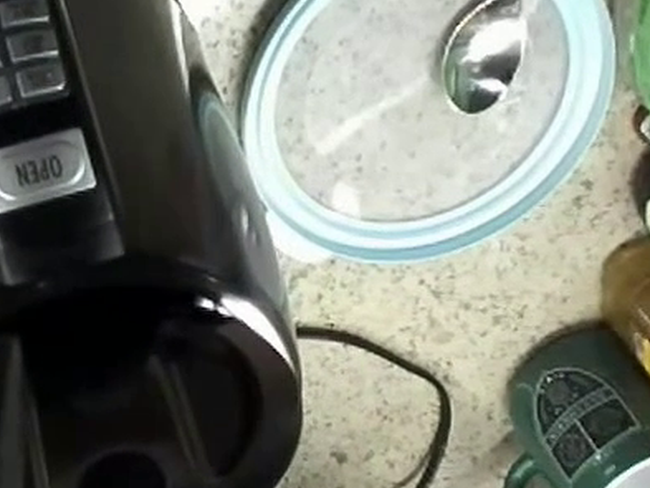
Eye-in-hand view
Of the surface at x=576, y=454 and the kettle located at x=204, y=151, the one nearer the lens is the kettle located at x=204, y=151.
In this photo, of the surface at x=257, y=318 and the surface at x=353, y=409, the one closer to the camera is the surface at x=257, y=318.
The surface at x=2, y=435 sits 12.6 cm from the camera.
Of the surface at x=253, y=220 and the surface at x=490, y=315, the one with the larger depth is the surface at x=490, y=315.
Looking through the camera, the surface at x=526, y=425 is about 74.2 cm away.
